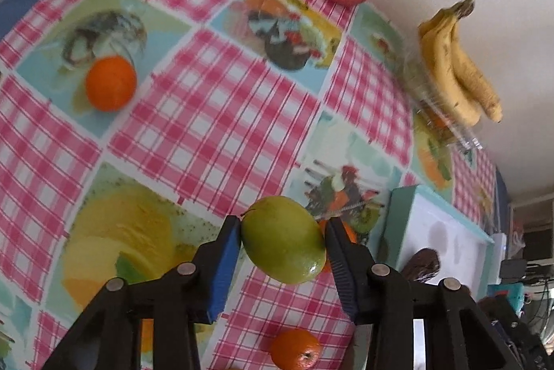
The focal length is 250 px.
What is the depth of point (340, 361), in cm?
16.0
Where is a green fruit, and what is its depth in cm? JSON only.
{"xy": [283, 241], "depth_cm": 10.1}
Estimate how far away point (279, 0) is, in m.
0.22
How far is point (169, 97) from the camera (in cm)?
15.2
